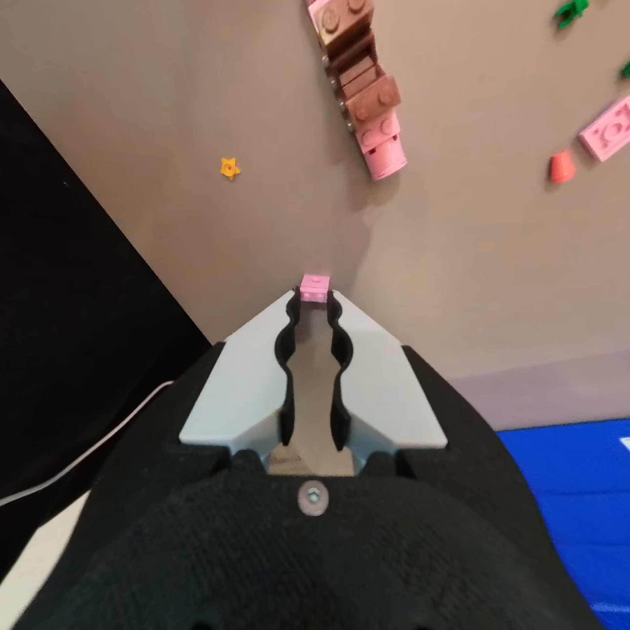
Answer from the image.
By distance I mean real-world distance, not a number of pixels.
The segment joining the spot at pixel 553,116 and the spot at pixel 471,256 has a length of 6.4 centimetres.
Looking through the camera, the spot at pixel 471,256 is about 14.7 centimetres away.
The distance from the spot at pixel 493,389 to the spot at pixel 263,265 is 18.8 centimetres.
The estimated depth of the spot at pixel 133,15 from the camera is 11.0 centimetres.
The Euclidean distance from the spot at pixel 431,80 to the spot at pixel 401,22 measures 2.3 centimetres.
